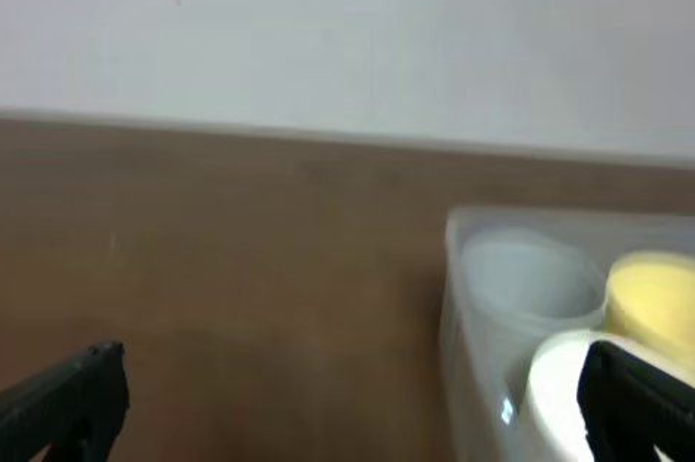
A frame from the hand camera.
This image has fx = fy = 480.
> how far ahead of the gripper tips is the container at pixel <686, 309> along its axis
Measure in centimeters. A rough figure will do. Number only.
14
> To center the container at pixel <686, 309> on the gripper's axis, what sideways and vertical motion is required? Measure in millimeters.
188 to the right, 96 down
